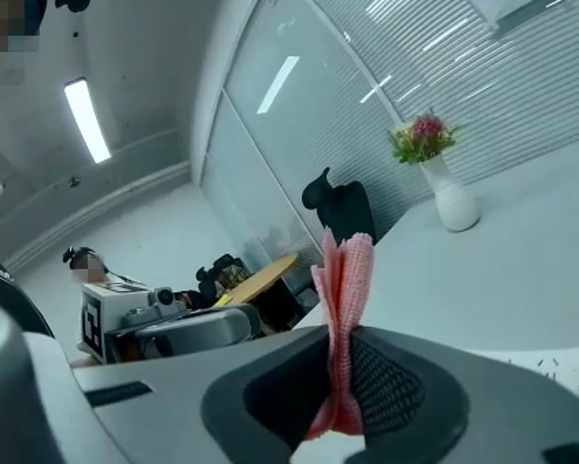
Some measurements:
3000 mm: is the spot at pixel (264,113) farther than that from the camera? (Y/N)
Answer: N
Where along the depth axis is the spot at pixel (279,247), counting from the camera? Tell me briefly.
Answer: The estimated depth of the spot at pixel (279,247) from the camera is 2345 mm.
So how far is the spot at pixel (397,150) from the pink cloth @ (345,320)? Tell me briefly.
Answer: Straight-line distance, the spot at pixel (397,150) to the pink cloth @ (345,320): 485 mm.
